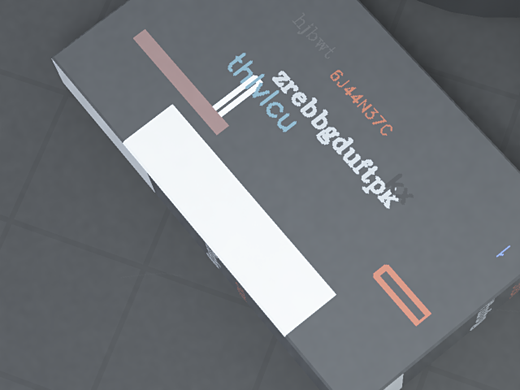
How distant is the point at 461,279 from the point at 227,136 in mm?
88

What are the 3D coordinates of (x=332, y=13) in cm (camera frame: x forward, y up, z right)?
(49.7, 6.0, 2.4)

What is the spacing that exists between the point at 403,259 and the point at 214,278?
0.066 m

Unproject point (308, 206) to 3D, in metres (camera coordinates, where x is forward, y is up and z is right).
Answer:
(0.476, -0.004, 0.015)

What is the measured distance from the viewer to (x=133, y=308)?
1.616ft

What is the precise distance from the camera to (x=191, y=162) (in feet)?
1.586

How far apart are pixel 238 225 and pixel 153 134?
0.042 meters

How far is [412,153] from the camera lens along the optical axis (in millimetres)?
479

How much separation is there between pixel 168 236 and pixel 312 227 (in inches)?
2.13

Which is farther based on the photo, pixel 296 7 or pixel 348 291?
pixel 296 7

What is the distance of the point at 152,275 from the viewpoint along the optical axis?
49.6 centimetres

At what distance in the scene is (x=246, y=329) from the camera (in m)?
0.488

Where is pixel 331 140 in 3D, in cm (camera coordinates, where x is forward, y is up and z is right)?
(48.3, 1.7, 2.3)

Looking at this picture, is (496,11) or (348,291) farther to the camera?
(496,11)

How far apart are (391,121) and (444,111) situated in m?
0.017

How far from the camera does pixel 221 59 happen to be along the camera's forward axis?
1.623 ft

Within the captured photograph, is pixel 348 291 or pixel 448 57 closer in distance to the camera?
pixel 348 291

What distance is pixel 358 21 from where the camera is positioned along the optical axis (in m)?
0.496

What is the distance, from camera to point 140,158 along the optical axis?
0.485 metres

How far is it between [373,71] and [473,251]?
0.069 metres

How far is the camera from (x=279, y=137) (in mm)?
484
